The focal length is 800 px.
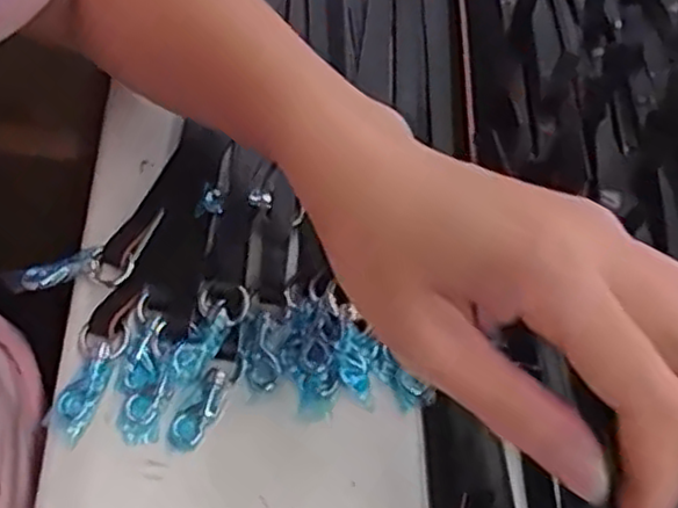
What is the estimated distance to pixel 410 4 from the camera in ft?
1.711

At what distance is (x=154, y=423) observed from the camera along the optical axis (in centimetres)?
34.3

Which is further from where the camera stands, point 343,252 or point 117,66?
point 117,66

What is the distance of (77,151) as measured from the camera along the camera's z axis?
86.4cm

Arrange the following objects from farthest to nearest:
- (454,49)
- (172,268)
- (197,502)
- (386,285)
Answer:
(454,49) → (172,268) → (197,502) → (386,285)

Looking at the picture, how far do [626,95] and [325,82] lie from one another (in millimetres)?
237

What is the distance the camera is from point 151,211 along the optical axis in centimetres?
40.1

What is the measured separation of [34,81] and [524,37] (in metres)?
0.490

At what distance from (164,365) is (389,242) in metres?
0.141

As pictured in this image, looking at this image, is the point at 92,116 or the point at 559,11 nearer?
the point at 559,11

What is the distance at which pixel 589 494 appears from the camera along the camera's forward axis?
8.94 inches

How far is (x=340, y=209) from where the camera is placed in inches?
10.72

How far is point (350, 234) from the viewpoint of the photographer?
0.883 ft

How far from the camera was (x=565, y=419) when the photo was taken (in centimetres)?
22.8

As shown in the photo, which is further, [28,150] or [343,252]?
[28,150]

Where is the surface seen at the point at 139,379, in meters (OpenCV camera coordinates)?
(-0.088, 0.056, 0.350)

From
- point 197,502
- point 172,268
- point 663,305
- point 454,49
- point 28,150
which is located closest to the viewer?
point 663,305

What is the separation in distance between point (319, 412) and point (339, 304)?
1.96 inches

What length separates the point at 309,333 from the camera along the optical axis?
1.229 ft

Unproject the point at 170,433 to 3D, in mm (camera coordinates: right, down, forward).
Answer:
(-73, 78, 342)

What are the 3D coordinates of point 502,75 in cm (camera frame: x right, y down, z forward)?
(9.7, -10.7, 48.6)

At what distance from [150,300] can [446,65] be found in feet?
0.809

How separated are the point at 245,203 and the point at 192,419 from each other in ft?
0.372
